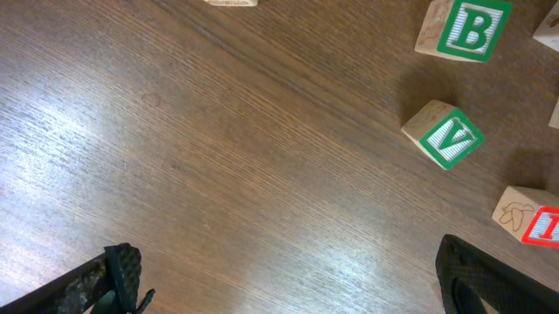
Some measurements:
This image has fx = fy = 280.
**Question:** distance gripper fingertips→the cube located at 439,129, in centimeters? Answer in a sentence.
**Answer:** From the end effector fingertips to the cube located at 439,129 it is 13.4 cm.

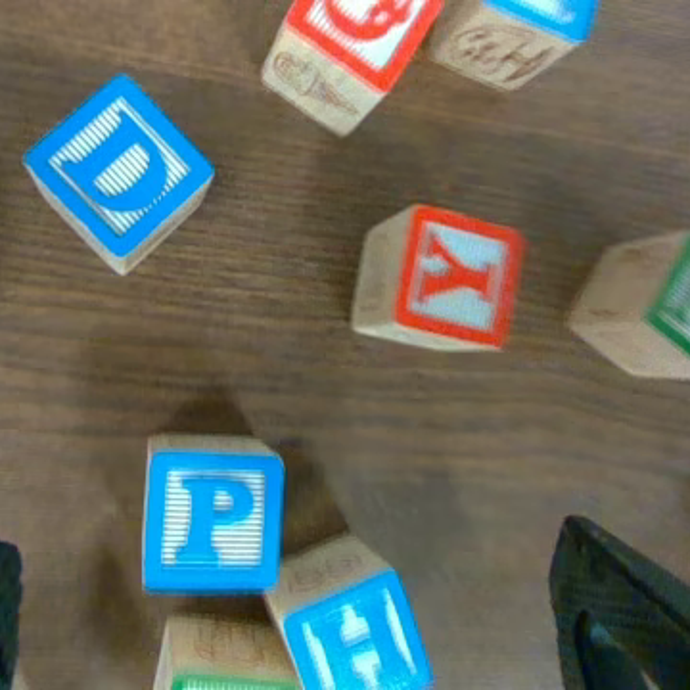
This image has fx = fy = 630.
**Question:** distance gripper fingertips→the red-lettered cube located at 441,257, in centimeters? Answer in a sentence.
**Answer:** From the end effector fingertips to the red-lettered cube located at 441,257 it is 9.0 cm.

